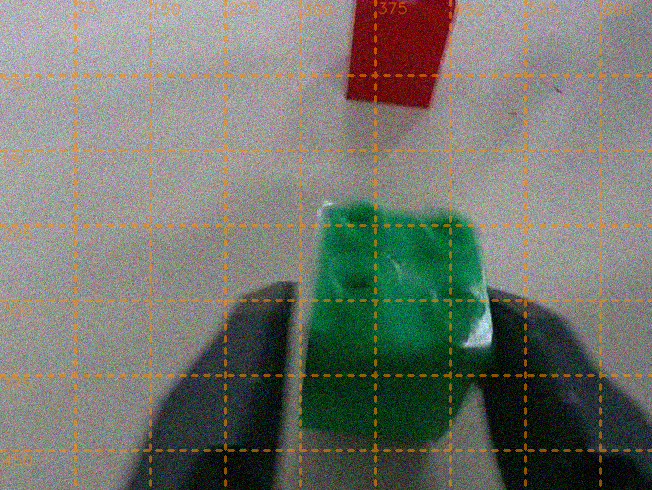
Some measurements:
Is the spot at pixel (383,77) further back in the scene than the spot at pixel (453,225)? yes
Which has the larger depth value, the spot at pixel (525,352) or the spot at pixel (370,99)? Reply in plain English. Farther: the spot at pixel (370,99)
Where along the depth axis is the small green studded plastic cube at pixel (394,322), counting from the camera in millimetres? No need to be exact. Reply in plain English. It's roughly 84 millimetres from the lens.
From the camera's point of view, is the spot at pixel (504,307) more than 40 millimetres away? yes
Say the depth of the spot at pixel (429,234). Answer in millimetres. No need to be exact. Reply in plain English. The camera is 95 millimetres from the spot at pixel (429,234).
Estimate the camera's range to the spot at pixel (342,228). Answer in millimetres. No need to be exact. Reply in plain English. That's 96 millimetres.
